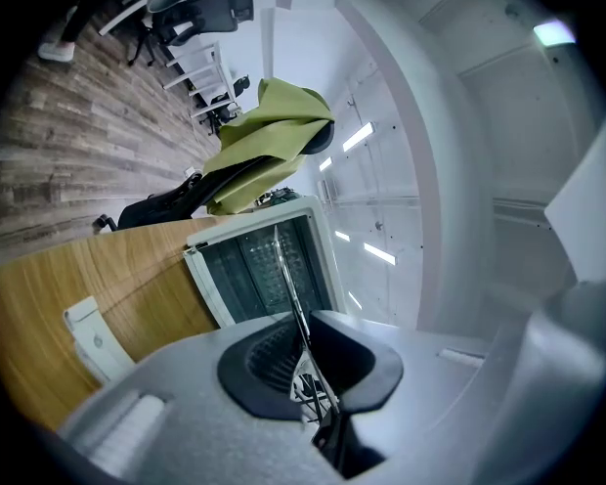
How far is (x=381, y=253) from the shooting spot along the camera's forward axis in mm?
3101

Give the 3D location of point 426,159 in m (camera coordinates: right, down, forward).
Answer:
(1.005, -0.671, 0.893)

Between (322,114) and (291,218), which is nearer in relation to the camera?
(291,218)

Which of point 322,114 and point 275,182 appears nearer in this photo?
point 322,114

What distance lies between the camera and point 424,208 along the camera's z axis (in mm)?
1090

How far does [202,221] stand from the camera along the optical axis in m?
0.350

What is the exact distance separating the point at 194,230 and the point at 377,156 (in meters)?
3.669

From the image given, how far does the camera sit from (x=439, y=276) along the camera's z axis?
1117 millimetres

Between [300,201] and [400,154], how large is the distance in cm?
316.4

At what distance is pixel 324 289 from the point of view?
12.05 inches

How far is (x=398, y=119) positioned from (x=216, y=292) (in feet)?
11.099

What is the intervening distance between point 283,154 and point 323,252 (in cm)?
22.3

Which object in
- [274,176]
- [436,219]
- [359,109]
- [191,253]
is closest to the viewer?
[191,253]

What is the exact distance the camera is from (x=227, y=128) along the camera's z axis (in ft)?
0.917

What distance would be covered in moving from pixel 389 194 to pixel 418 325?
8.667 feet

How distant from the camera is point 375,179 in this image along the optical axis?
317.3 cm

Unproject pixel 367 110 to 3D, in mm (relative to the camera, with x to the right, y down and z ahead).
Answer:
(1346, -2755, 2289)

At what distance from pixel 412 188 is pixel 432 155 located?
72.78 inches

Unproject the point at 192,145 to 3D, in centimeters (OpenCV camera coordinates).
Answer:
(-165.5, -144.3, 164.9)

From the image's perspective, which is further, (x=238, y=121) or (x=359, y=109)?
(x=359, y=109)

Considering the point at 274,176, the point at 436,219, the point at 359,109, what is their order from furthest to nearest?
the point at 359,109, the point at 436,219, the point at 274,176

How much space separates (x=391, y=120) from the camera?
2.035 metres

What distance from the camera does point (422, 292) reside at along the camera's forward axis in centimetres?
136.5
